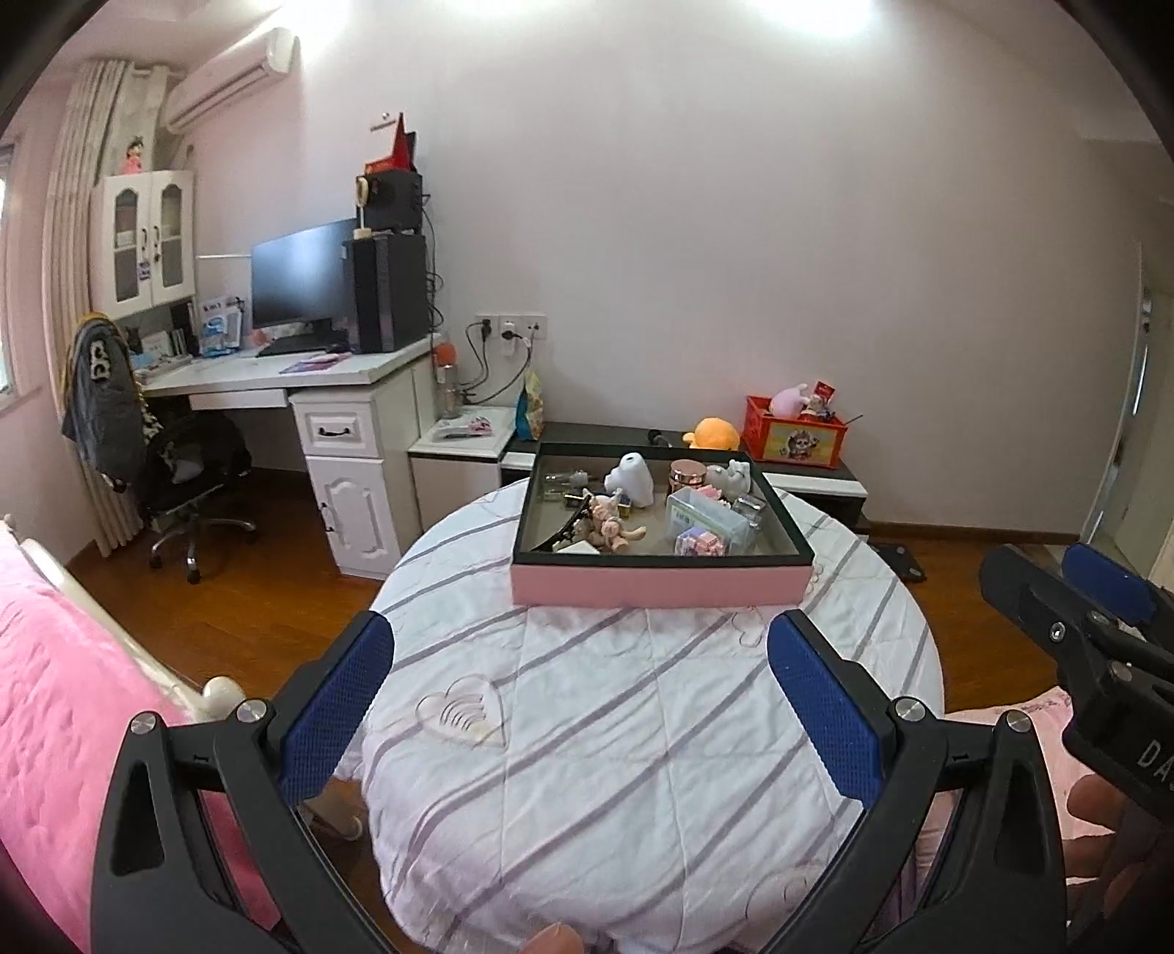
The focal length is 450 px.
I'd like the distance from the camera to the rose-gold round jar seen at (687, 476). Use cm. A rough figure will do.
51 centimeters
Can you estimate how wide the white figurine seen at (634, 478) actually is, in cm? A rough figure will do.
6 centimeters
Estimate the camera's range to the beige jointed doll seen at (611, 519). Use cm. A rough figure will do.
46 centimeters
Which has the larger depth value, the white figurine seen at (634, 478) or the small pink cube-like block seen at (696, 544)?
the white figurine
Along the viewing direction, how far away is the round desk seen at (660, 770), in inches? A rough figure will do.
10 inches
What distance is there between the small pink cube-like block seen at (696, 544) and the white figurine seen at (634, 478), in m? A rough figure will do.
0.15 meters
